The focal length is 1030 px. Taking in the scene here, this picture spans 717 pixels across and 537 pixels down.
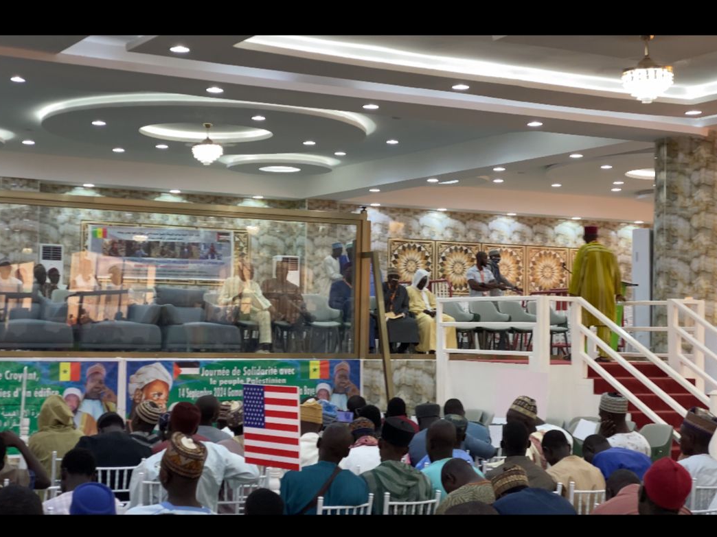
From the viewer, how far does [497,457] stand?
7.11 metres

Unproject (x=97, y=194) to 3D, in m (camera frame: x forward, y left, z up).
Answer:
(18.39, 4.68, 1.33)

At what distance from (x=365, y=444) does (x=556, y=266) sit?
16.4 meters

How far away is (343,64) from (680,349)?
17.1 ft

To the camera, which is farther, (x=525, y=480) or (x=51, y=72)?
(x=51, y=72)

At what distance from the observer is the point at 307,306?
12176 millimetres

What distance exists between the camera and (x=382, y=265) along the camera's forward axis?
2066 cm

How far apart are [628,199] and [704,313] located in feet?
32.8

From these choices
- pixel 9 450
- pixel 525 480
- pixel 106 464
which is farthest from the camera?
pixel 9 450

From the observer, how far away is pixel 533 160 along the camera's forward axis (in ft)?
49.2

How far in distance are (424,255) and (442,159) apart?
15.5ft

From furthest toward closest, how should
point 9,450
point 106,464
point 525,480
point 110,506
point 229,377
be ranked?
point 229,377 → point 9,450 → point 106,464 → point 525,480 → point 110,506

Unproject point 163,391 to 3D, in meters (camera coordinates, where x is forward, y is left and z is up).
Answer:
(10.67, 2.02, -1.28)

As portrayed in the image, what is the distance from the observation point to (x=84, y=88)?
491 inches

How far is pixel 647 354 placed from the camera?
32.8 feet

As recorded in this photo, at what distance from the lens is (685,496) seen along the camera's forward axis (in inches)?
142

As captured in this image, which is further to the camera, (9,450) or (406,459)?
(9,450)

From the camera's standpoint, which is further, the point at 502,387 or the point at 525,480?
the point at 502,387

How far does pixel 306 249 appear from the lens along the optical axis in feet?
39.4

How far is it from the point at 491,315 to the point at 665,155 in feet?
11.5

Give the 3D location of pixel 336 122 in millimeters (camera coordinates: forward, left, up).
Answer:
(13303, 289, 1895)

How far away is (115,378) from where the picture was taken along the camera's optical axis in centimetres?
1041

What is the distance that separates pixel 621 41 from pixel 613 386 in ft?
11.0
